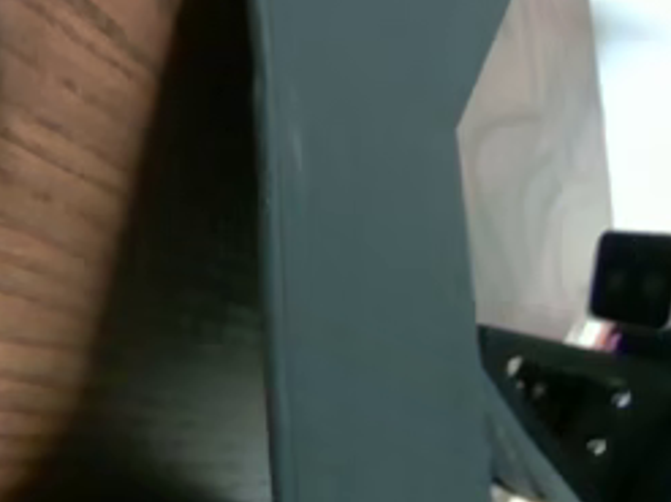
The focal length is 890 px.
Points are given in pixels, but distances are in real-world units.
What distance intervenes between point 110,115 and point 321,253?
1.88 inches

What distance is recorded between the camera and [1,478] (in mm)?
164

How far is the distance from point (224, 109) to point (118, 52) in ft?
0.14

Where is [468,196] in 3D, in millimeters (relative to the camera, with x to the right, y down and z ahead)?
(57, -24, 423)

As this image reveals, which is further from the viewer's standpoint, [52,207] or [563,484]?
[563,484]

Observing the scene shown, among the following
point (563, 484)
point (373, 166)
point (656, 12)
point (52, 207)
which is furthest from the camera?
point (656, 12)

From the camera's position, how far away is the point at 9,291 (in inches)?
5.81

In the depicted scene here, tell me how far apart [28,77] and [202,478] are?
157 mm

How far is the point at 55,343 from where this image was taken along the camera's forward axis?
0.543 feet

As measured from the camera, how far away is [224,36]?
18.5cm

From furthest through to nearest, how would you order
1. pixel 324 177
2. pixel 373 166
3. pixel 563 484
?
pixel 563 484 → pixel 373 166 → pixel 324 177

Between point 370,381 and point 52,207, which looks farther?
point 370,381

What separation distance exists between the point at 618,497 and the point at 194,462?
0.601ft

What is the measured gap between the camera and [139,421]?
20.9 centimetres

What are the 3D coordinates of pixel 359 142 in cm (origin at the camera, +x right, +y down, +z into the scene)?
(0.4, -2.4, 20.4)

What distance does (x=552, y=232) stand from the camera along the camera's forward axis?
0.68m

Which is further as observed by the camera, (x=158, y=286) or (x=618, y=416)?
(x=618, y=416)

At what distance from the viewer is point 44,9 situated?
0.435ft

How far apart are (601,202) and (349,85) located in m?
0.72

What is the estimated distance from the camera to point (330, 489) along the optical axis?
0.16 metres

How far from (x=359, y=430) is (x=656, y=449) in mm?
221

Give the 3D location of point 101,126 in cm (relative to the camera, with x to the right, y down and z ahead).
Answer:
(-4.2, -2.3, 15.7)

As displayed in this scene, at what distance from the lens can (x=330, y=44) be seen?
0.625ft
